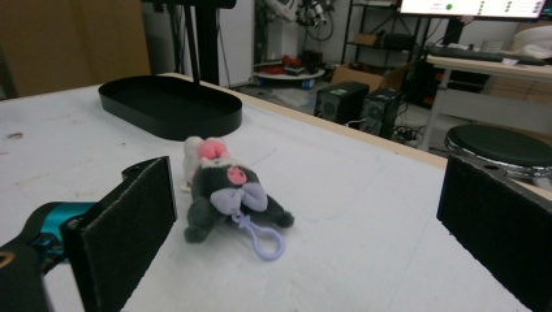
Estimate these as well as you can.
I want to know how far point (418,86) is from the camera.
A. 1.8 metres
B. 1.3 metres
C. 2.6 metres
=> C
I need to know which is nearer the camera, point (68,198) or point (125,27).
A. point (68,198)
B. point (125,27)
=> A
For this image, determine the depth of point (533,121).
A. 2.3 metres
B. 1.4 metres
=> B
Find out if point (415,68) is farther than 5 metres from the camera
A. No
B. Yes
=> A
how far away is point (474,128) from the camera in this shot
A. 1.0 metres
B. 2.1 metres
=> A
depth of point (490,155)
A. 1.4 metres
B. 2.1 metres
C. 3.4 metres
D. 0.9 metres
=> D
